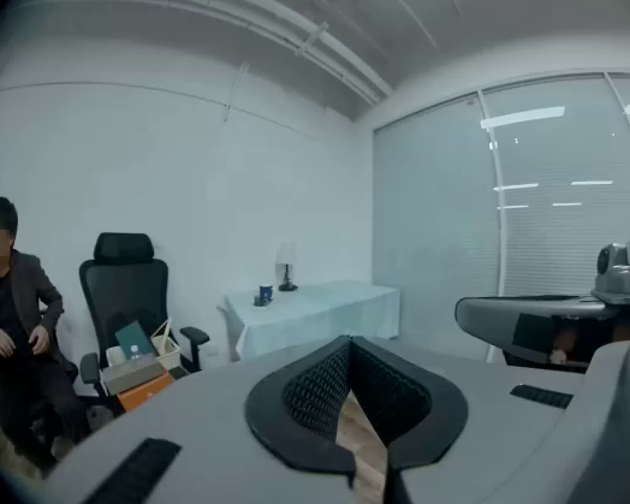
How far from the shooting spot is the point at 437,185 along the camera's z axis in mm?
1165

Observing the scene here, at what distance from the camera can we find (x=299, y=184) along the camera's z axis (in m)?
1.539

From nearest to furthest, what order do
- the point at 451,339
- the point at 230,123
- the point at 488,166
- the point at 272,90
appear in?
the point at 488,166
the point at 451,339
the point at 230,123
the point at 272,90

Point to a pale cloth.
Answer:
(318, 304)

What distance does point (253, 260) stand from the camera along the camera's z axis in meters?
1.352

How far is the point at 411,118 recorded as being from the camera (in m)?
1.291

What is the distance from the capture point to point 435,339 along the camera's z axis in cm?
115.4

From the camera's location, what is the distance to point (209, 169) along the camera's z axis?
113.8 centimetres

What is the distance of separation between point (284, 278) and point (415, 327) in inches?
45.37

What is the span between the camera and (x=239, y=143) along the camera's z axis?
4.038 ft

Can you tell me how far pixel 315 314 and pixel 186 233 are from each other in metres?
0.958

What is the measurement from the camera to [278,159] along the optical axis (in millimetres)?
1413

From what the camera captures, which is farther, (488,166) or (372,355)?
(488,166)

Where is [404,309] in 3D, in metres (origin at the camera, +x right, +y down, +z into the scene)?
(0.755, 0.505, 1.395)

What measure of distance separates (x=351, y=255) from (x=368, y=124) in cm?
148.5

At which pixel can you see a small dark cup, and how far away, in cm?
[265, 295], 102.6 cm

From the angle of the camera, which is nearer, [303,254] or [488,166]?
[488,166]

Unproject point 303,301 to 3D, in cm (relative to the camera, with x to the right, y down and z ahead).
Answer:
(-7.5, 30.8, 112.2)

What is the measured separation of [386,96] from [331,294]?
6.881ft
